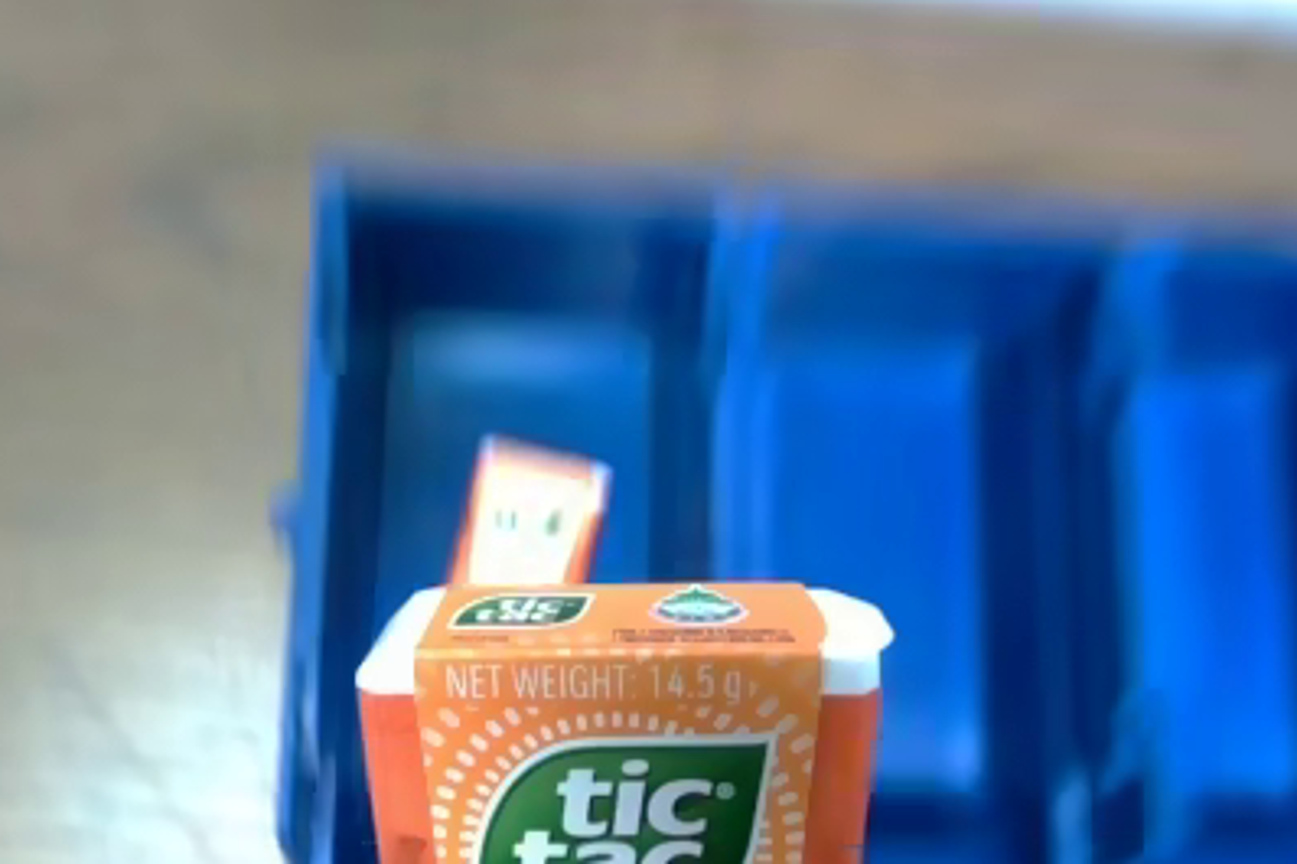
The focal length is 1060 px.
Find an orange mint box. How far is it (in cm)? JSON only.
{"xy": [617, 728], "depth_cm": 7.2}
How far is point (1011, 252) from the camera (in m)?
0.266
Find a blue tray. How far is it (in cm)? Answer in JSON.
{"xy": [1125, 435], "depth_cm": 26.0}
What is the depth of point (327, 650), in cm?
23.3
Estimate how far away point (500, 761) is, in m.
0.073
